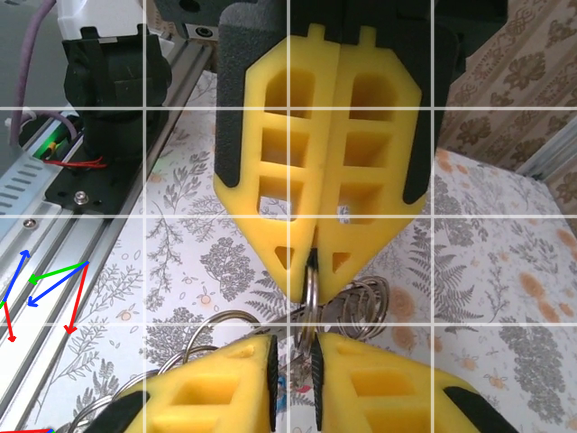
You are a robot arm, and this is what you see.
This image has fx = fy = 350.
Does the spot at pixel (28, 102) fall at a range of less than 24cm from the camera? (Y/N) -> N
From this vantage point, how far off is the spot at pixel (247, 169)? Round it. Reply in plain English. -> It's about 8cm away.
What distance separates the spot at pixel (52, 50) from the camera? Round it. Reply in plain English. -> Around 51cm.
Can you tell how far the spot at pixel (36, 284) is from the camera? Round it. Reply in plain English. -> Looks like 31cm.
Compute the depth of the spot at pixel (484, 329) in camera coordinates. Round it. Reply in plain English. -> The depth is 43cm.
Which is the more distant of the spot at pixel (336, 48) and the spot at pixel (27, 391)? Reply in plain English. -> The spot at pixel (27, 391) sits farther back.
